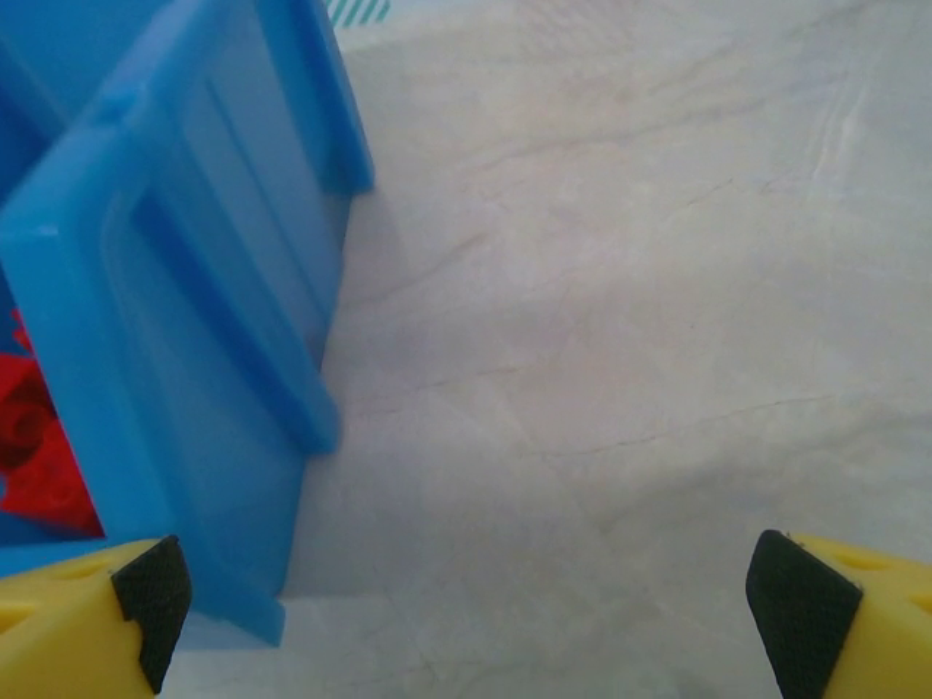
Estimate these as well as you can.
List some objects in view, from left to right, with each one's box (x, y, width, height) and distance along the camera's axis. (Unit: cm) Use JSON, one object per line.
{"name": "blue plastic bin", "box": [0, 0, 373, 642], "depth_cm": 10.8}
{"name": "red object", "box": [0, 354, 102, 182], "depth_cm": 16.5}

